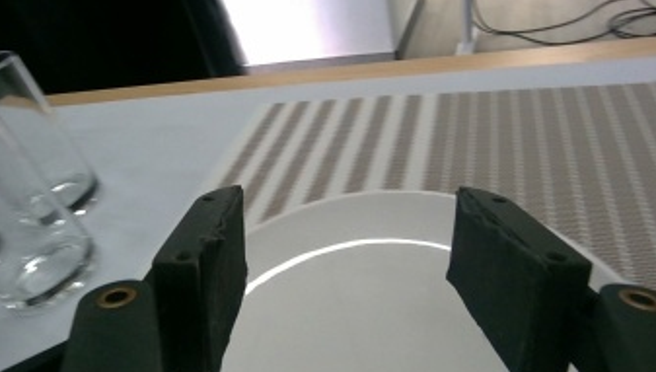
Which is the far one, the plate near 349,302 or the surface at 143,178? the surface at 143,178
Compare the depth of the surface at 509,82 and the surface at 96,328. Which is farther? the surface at 509,82
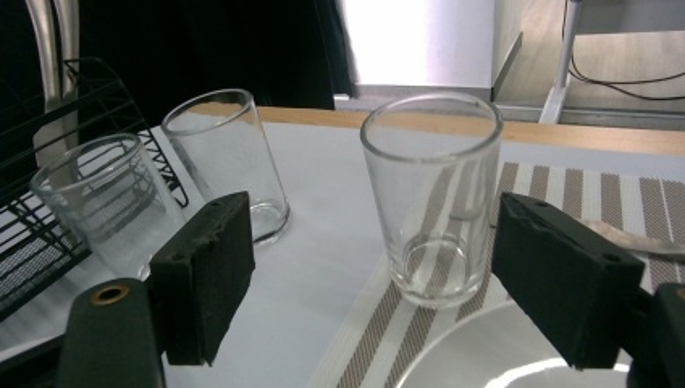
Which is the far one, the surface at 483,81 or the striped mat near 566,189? the surface at 483,81
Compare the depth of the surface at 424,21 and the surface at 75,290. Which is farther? the surface at 424,21
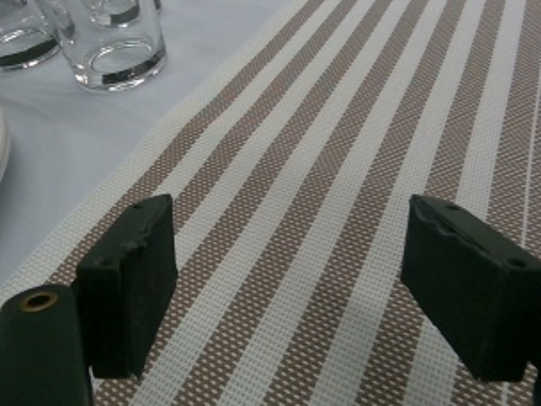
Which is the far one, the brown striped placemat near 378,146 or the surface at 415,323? the brown striped placemat near 378,146
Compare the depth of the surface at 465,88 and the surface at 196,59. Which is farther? the surface at 196,59
